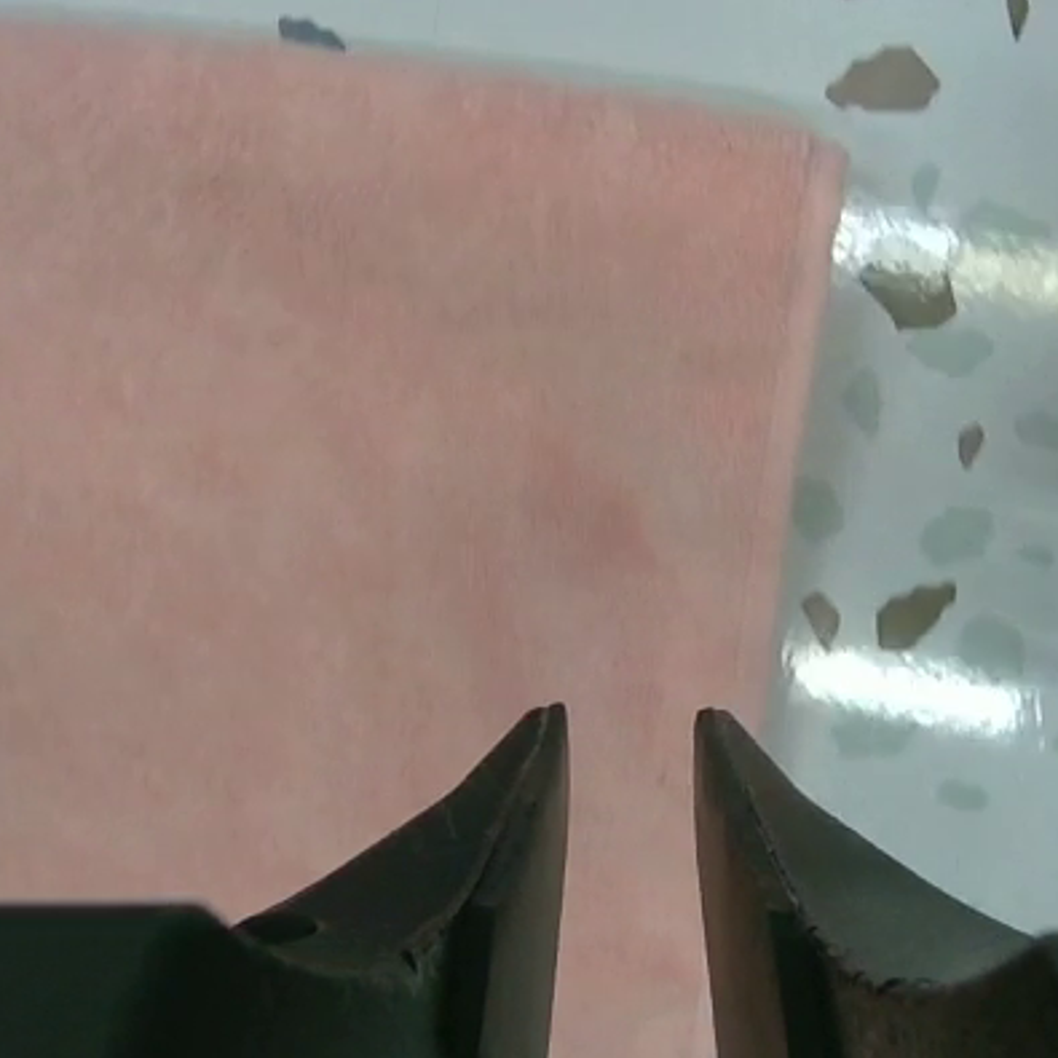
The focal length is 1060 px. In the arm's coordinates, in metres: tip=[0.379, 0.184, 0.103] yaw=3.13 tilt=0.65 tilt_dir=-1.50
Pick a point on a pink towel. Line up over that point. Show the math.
Pink towel: at (261, 416)
Going straight down, the gripper lands at: (655, 600)
Error right in the picture ≈ -0.085 m
Error up in the picture ≈ 0.040 m
Picture right, in the arm's axes = (cos(yaw), sin(yaw)) = (cos(3.13), sin(3.13)) = (-1.000, 0.012)
Picture up, in the arm's axes = (-sin(yaw), cos(yaw)) = (-0.012, -1.000)
Move = error right × picture right + error up × picture up = -0.085 × (-1.000, 0.012) + 0.040 × (-0.012, -1.000) = (0.085, -0.041) m
Goal = tip + move = (0.379, 0.184) + (0.085, -0.041) = (0.464, 0.143) m
Length of the move = √(0.085² + (-0.041)²) = 0.094 m
Lined up before moving (within 0.02 m)? 0.094 ≥ 0.02, so no
